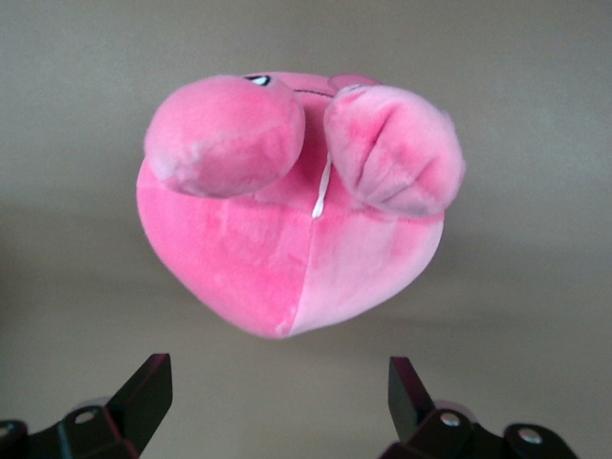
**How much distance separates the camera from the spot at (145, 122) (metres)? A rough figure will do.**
Estimated at 0.29 m.

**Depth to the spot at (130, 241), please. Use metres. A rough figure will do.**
Approximately 0.30 m.

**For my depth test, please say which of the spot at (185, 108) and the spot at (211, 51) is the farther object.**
The spot at (211, 51), it's more distant.

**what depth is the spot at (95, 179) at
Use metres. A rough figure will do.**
Roughly 0.29 m from the viewpoint.

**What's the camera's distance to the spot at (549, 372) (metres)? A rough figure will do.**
I'd estimate 0.33 m.

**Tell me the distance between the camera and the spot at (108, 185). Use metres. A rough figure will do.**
I'd estimate 0.29 m.

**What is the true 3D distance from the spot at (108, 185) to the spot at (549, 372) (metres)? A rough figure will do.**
Just about 0.41 m.

